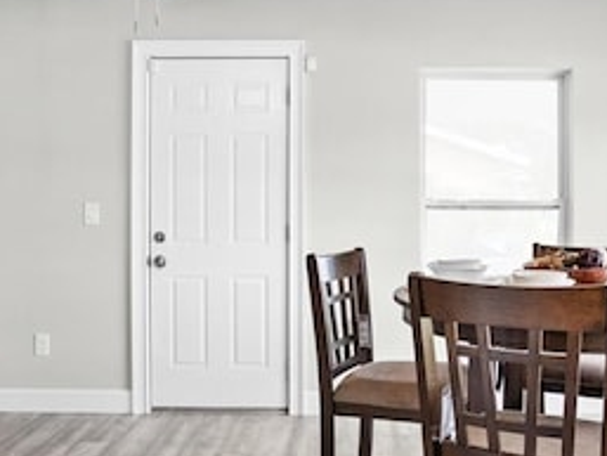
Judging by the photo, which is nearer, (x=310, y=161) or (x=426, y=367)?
(x=426, y=367)

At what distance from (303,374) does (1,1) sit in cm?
280

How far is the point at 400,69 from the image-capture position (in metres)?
4.18

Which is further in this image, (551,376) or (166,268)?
(166,268)

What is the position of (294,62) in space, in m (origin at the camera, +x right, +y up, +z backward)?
(-0.04, 0.96, -4.24)

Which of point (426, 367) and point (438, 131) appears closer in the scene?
point (426, 367)

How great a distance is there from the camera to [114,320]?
14.4ft

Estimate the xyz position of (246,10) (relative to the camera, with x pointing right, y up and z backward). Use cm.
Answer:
(-31, 126, -428)

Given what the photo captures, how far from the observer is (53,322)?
443 cm

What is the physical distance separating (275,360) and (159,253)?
915mm

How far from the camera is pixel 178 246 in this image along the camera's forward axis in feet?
14.3

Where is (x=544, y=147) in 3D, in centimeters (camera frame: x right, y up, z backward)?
(145, 48, -425)

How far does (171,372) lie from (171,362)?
54mm

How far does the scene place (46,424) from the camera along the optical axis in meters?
4.19

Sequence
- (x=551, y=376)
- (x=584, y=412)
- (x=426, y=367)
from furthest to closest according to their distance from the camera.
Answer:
(x=584, y=412), (x=551, y=376), (x=426, y=367)

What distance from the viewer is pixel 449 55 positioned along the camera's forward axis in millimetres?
4154

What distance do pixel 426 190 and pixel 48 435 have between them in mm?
2451

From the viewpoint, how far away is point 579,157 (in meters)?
4.08

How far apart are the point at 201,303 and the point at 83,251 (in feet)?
2.48

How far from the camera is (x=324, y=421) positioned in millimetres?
2390

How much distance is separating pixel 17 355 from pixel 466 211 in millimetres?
2768

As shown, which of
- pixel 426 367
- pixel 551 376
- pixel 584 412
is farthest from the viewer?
pixel 584 412

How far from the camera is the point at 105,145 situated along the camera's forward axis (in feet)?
14.4
